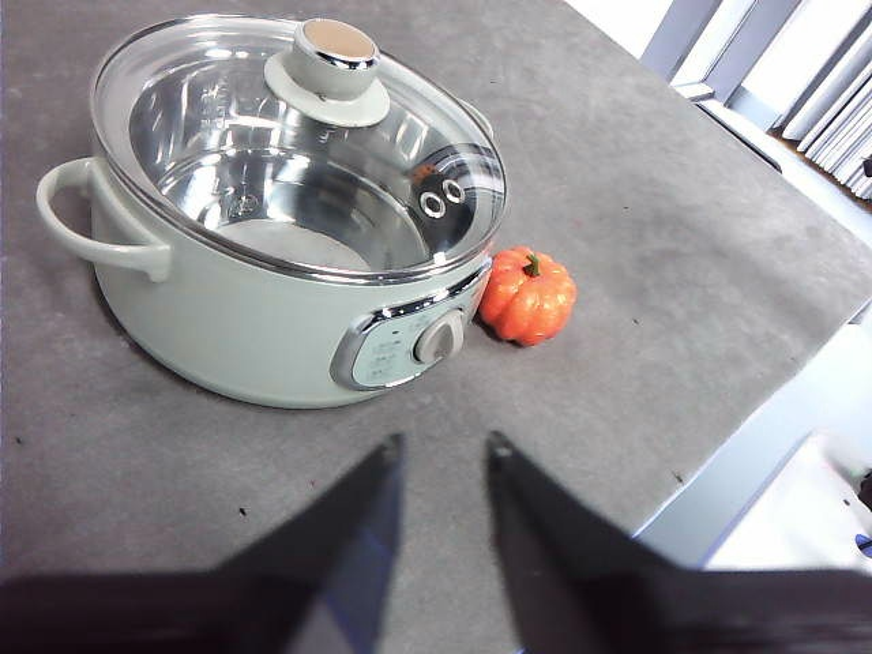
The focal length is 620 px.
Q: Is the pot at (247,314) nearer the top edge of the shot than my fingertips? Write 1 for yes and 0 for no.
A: 1
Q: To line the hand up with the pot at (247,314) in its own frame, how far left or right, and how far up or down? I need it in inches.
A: 4.0 in to the left, 1.3 in down
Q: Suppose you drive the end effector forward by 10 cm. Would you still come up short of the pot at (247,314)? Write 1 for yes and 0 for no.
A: 1
